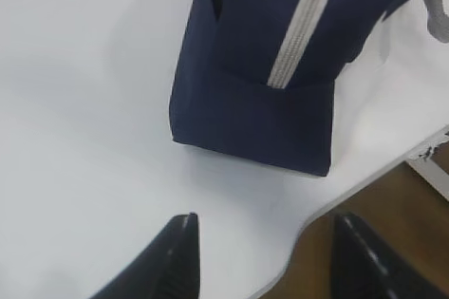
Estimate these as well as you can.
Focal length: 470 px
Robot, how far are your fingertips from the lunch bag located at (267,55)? 0.20 metres
